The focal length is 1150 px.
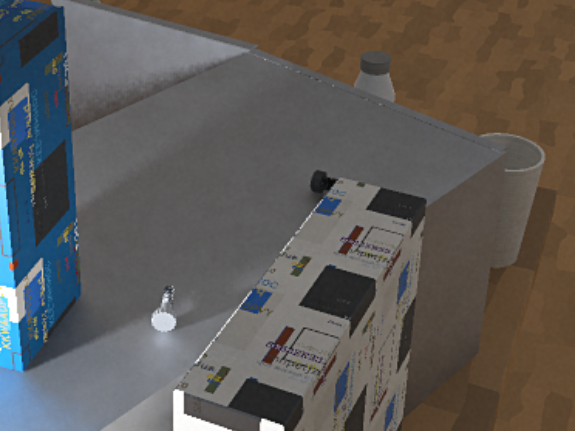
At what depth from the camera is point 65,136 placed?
632mm

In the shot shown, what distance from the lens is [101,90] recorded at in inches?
44.06

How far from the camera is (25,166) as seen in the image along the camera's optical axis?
0.591 metres

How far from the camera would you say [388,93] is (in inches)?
45.32

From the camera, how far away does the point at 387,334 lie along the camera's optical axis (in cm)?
61.5

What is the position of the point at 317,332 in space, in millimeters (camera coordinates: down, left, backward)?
(53, -13, -526)

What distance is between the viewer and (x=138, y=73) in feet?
3.557

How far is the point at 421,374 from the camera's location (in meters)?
0.898

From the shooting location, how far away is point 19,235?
600 millimetres

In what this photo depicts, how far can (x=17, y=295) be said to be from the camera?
2.010 feet

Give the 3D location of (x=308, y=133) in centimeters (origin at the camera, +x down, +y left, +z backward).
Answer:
(-6.3, -1.6, -88.1)
